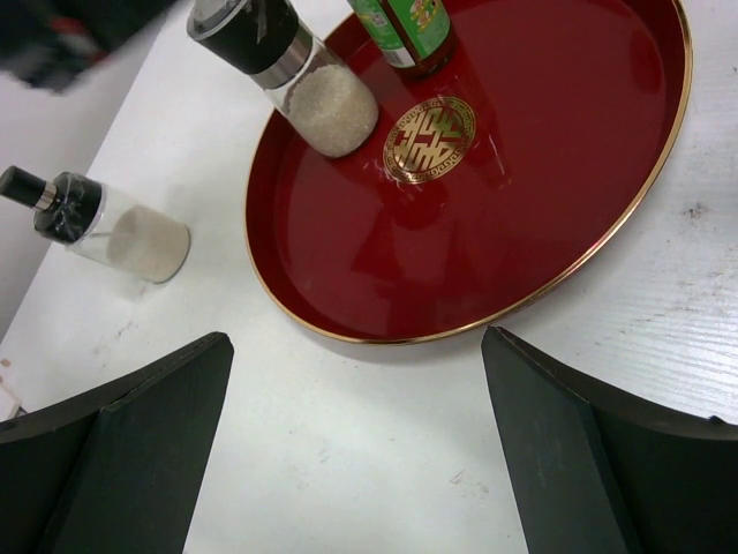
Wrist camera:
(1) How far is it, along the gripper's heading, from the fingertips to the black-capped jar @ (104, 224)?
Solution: 7.6 inches from the fingertips.
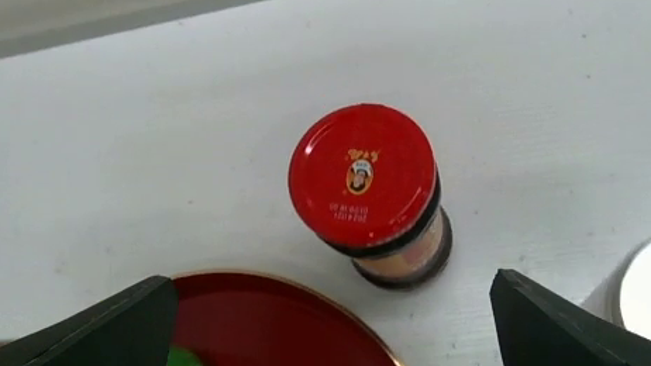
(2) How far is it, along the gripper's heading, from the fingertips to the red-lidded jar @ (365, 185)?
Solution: 3.3 inches from the fingertips.
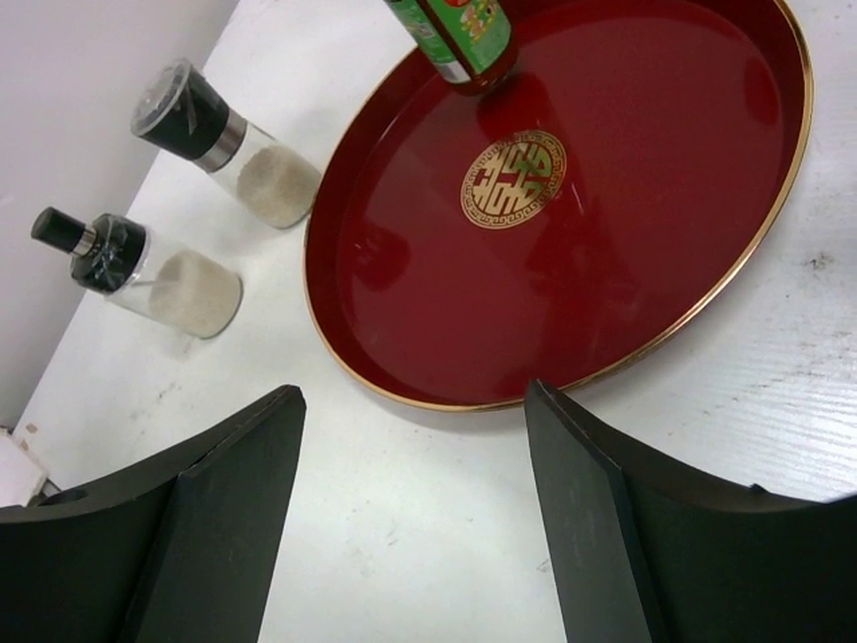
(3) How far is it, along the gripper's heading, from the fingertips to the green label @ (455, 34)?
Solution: 9.5 inches from the fingertips.
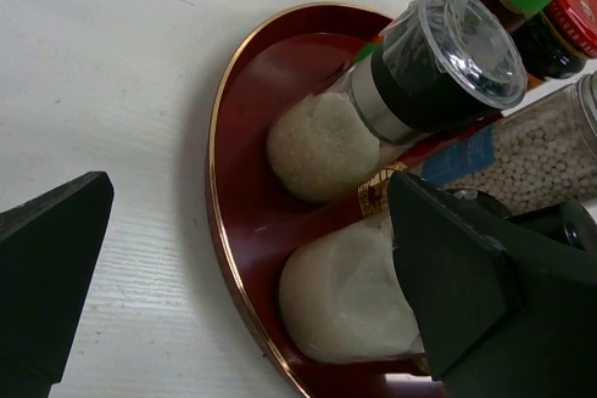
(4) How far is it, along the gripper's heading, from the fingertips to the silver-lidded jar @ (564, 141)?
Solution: 2.0 inches from the fingertips.
